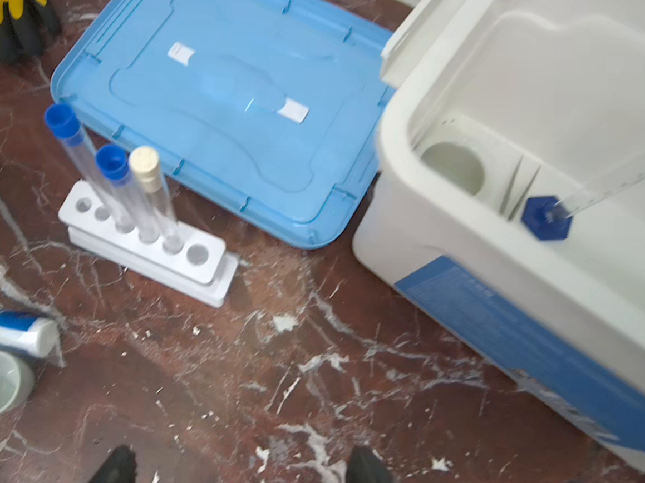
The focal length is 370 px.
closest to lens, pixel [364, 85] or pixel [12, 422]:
pixel [12, 422]
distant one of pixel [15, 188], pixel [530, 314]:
pixel [15, 188]
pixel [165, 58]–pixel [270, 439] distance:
15 inches
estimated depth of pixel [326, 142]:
15 inches
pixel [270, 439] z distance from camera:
12 inches
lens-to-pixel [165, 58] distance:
15 inches
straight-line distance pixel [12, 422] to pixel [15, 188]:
8 inches
